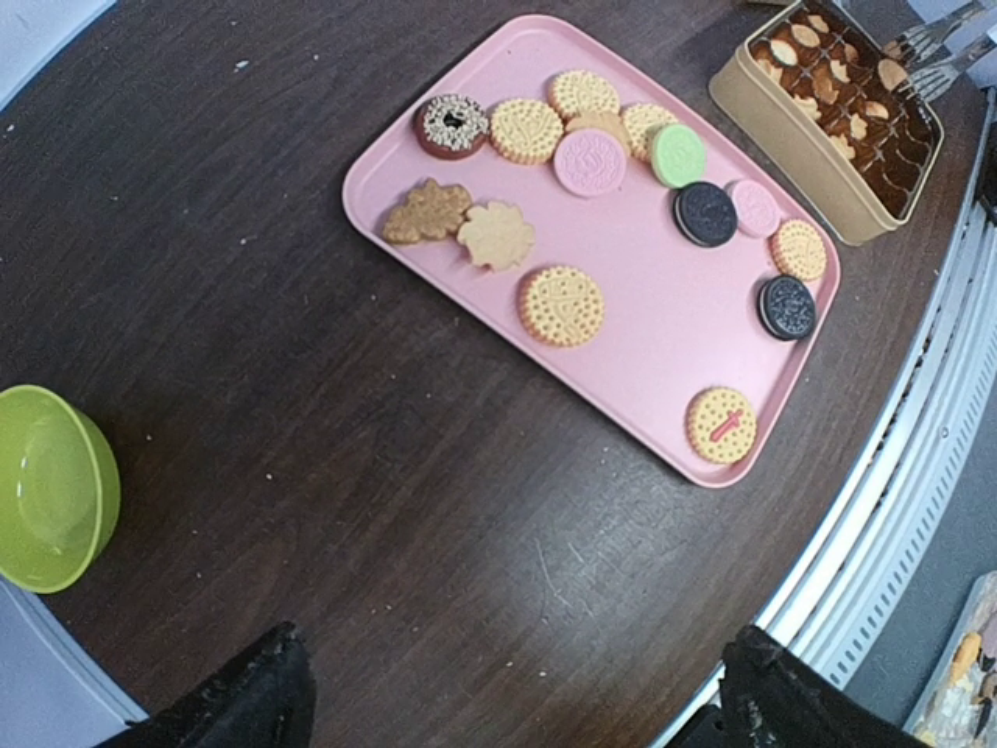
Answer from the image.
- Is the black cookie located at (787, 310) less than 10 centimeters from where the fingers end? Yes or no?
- No
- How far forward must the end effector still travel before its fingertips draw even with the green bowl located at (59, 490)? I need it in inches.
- 4.9 inches
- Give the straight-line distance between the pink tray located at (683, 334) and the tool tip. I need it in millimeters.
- 265 millimeters
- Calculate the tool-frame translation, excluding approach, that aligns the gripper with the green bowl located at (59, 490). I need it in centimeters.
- Left 28.2 centimeters and down 6.8 centimeters
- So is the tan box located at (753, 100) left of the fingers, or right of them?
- Right
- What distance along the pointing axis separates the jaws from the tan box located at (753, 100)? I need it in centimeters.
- 31.8 centimeters
